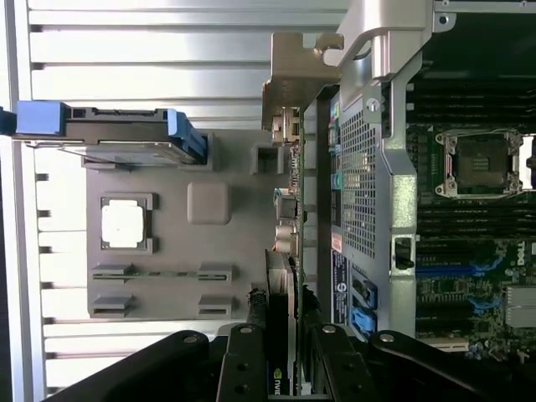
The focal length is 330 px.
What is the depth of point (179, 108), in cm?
36.0
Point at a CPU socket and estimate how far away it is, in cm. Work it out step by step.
Location: (481, 169)
Edge pixels: (444, 164), (519, 164)
Apparent size = 519 - 444 = 75 px
True size: about 8.3 cm
Distance from the camera = focal length * true size / apparent size = 330 * 8.3 / 75 = 36.5 cm
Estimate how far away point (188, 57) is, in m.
0.358
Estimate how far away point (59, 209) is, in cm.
35.8
